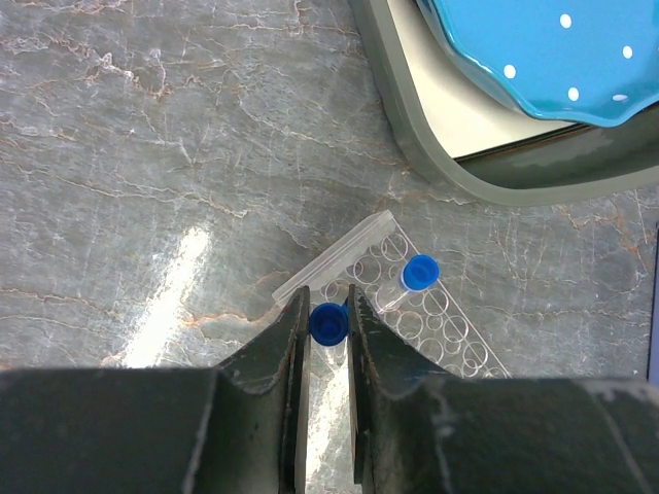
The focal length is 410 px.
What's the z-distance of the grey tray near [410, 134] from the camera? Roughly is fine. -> 7 in
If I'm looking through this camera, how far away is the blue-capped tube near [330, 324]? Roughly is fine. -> 5 in
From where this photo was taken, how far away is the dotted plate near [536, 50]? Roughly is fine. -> 8 in
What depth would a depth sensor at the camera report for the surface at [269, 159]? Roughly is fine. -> 9 in
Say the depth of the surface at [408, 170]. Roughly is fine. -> 10 in
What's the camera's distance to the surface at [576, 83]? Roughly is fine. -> 9 in
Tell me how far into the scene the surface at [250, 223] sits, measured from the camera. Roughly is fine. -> 9 in
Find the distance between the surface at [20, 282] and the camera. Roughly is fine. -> 8 in
